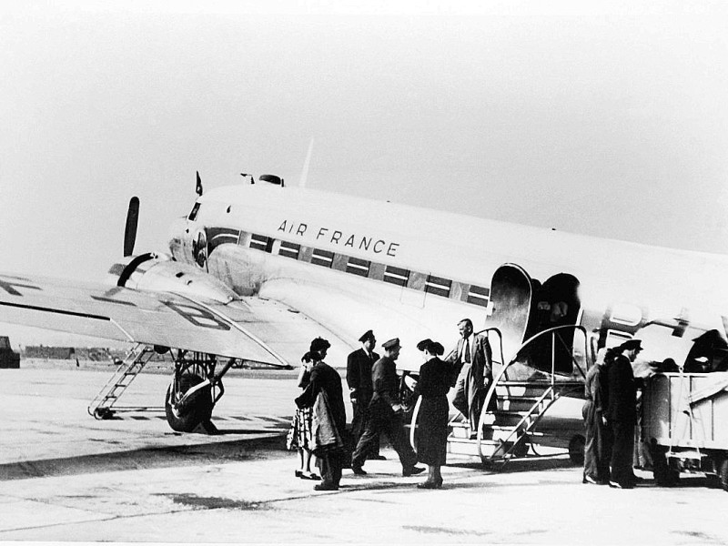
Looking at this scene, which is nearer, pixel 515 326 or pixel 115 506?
pixel 115 506

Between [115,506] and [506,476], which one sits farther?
[506,476]

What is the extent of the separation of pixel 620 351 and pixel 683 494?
162 centimetres

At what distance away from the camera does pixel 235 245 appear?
1438 cm

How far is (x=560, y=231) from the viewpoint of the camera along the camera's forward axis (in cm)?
1059

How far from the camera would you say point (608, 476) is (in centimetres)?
892

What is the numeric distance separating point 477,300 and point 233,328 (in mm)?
3292

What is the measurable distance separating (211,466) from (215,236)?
5.99 m

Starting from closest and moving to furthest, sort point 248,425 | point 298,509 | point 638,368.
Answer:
point 298,509, point 638,368, point 248,425

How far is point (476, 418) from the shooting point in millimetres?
9898

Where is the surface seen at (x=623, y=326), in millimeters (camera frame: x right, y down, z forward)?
(3014, 618, 9602)

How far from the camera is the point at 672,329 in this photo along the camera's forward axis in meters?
9.34

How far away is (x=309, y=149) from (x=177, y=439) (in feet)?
14.8

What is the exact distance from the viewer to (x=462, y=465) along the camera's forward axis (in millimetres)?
10133

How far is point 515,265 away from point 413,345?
173cm

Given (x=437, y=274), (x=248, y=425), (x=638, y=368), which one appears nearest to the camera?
(x=638, y=368)

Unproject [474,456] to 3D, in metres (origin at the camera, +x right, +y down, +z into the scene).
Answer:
(1.30, 2.16, 9.76)

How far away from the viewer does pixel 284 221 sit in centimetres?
1375

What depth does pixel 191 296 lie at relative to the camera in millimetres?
12500

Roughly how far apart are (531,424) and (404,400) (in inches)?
64.9

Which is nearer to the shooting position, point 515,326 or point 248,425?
point 515,326

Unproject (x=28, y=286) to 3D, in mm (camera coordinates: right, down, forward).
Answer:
(-3931, 155, 9703)

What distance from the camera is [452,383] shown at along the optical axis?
9.16 metres
